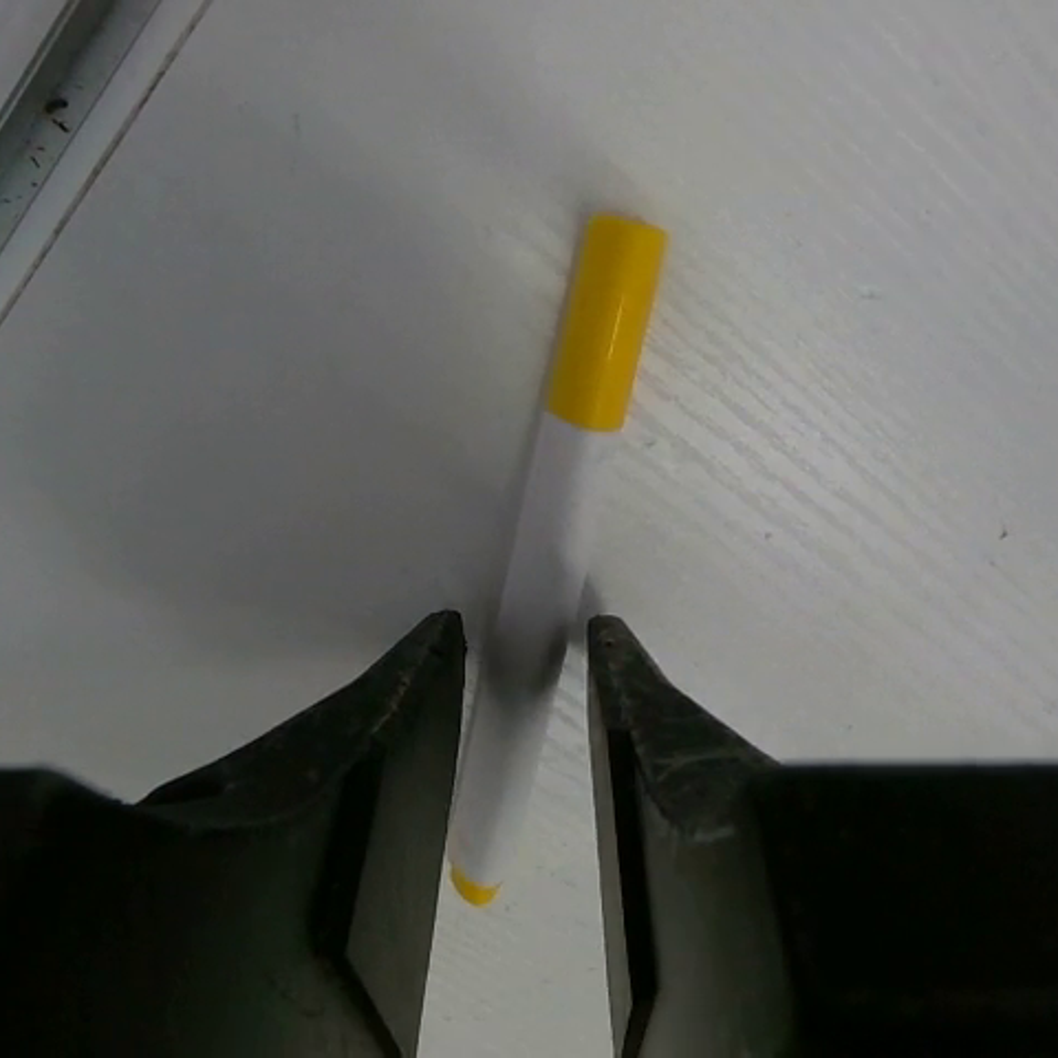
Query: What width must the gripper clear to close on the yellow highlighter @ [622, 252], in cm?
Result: Roughly 1.3 cm
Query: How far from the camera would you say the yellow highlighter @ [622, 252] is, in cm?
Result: Roughly 12.4 cm
